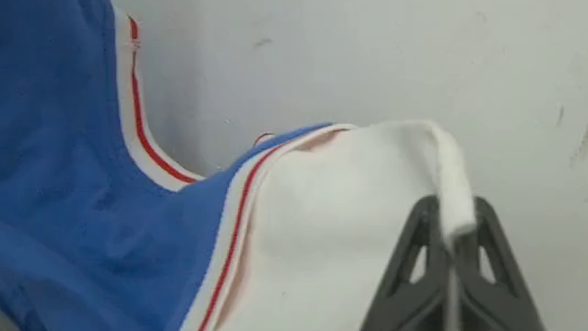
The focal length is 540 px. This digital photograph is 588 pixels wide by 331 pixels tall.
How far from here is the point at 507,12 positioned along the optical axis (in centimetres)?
18.9

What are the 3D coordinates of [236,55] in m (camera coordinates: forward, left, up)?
(0.298, 0.029, 0.057)

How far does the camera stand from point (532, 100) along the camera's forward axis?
194 mm

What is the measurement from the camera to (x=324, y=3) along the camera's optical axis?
0.246 meters

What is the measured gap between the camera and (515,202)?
21.7cm

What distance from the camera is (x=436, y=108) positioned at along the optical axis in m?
0.226

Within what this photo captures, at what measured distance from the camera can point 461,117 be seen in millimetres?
219

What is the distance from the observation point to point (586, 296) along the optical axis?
210 millimetres

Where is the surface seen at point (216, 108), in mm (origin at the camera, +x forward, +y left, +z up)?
(326, 42, 32)

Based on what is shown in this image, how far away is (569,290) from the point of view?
215mm

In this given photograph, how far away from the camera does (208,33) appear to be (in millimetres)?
306
